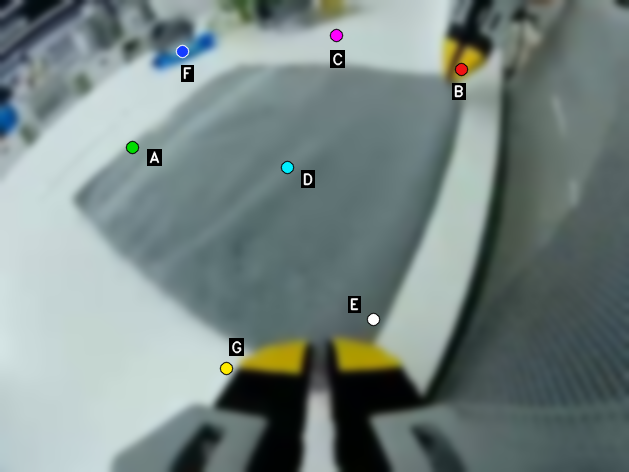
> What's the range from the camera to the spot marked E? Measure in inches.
Approx. 6.1 inches
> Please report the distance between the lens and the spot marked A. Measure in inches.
Approx. 12.5 inches
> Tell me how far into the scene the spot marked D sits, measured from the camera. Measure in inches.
Approx. 9.2 inches
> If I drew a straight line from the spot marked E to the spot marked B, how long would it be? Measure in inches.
Approx. 10.5 inches
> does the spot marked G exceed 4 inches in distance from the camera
Yes
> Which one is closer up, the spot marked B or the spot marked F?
The spot marked B
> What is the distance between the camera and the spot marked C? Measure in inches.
Approx. 18.0 inches
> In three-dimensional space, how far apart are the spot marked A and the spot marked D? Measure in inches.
Approx. 9.9 inches
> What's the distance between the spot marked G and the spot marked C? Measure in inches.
Approx. 22.5 inches
